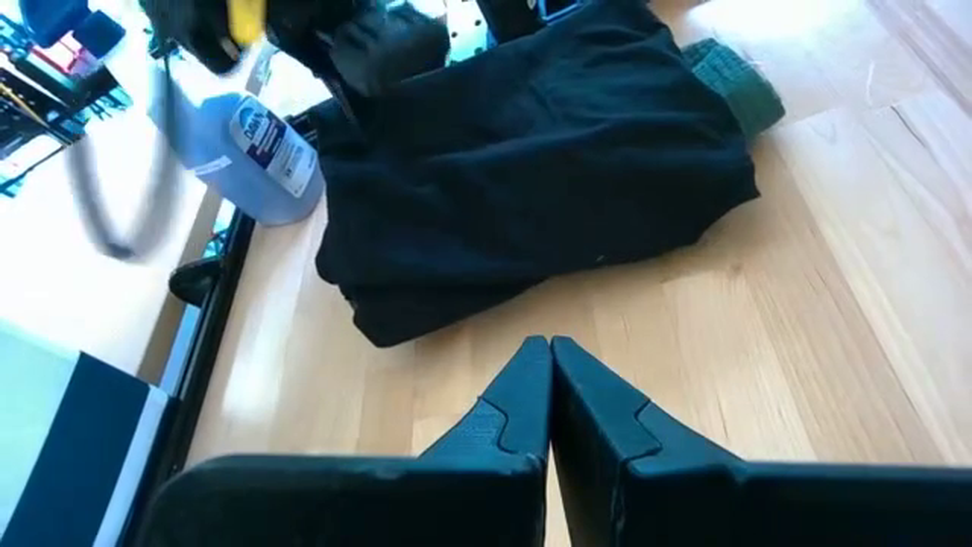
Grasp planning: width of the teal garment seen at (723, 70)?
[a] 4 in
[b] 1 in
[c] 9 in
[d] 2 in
b
